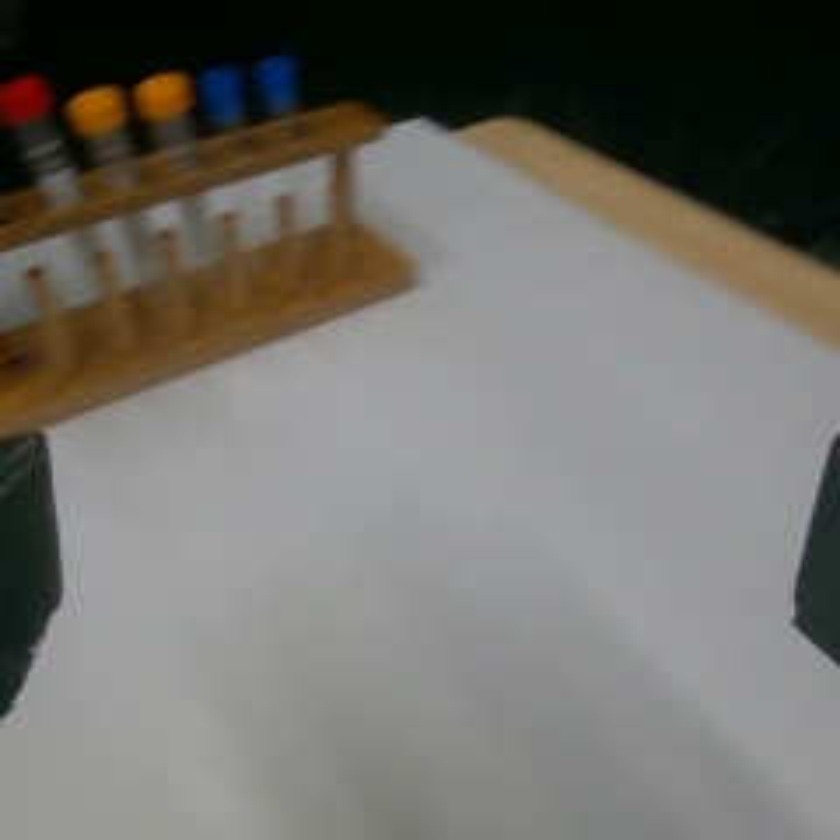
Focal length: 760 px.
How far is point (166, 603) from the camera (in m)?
0.29
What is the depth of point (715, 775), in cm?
23.8
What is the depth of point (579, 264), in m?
0.45
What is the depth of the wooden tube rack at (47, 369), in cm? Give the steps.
True span ≈ 9.2 cm
Edges: (138, 183), (188, 369)
Span in pixels = √((188 - 138)² + (369 - 183)²) = 193 px
Distance from the camera = focal length · true span / span in pixels = 760 · 9.2 / 193 = 36.2 cm
